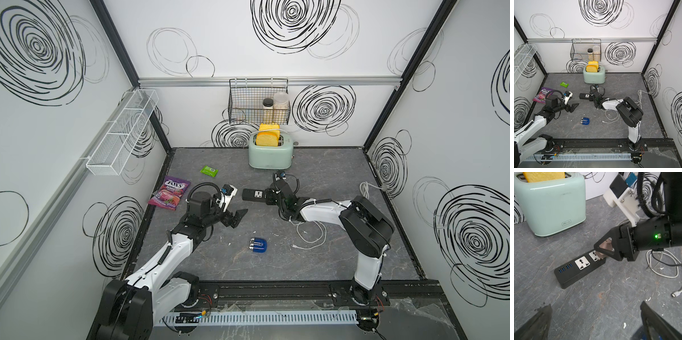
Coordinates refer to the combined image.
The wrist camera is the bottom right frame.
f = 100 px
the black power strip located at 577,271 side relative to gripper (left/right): left
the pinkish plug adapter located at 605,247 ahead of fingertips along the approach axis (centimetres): 15.0
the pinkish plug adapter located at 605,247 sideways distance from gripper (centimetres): right by 2.4
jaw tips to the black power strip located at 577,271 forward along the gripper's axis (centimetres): 15.2
